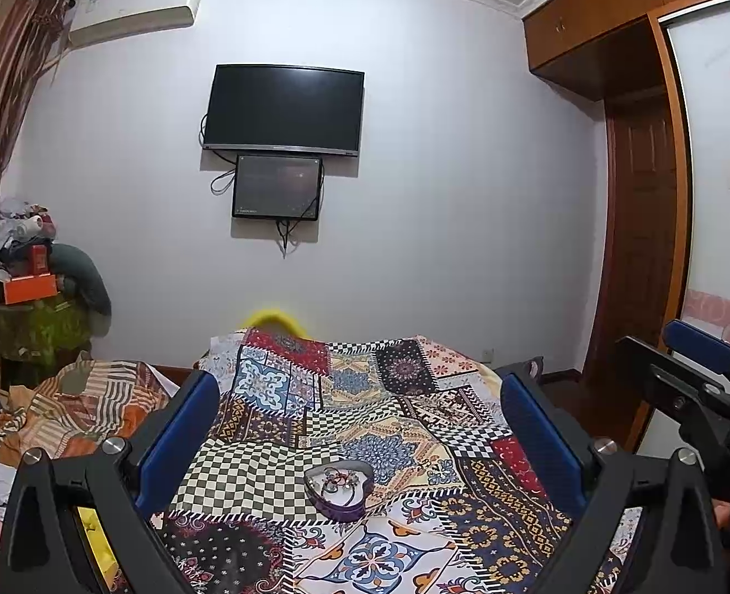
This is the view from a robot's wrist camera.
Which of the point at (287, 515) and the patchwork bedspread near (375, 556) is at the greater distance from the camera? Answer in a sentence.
When the point at (287, 515) and the patchwork bedspread near (375, 556) are compared by camera distance, the farther is the point at (287, 515).
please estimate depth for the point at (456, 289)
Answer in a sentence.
In camera coordinates, the point at (456, 289) has a depth of 1.80 m.
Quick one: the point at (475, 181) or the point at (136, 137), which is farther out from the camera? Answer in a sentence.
In this photo, of the point at (136, 137) and the point at (475, 181), the more distant one is the point at (475, 181).
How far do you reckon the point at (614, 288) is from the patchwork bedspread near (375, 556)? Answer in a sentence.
A string stretched from the point at (614, 288) to the patchwork bedspread near (375, 556) would measure 2.24 m.
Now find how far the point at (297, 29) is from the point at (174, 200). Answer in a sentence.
Measured in 3D, the distance from the point at (174, 200) to the point at (297, 29) is 1.08 m.
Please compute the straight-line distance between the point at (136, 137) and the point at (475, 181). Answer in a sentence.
The point at (136, 137) and the point at (475, 181) sit about 1.81 m from each other.
